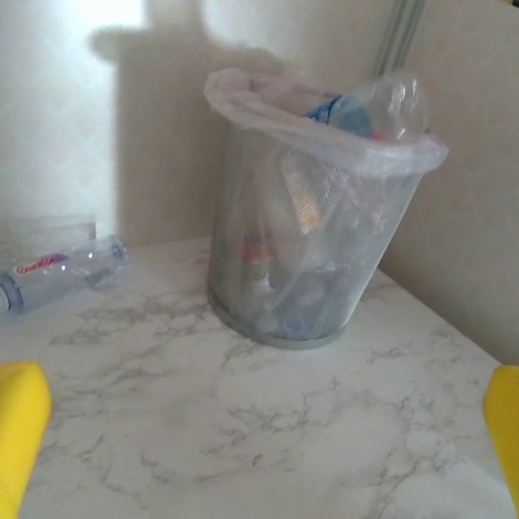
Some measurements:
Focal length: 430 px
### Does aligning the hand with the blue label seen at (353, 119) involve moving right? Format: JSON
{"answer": true}

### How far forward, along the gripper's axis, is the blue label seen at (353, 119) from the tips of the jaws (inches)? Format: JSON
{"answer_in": 13.4}

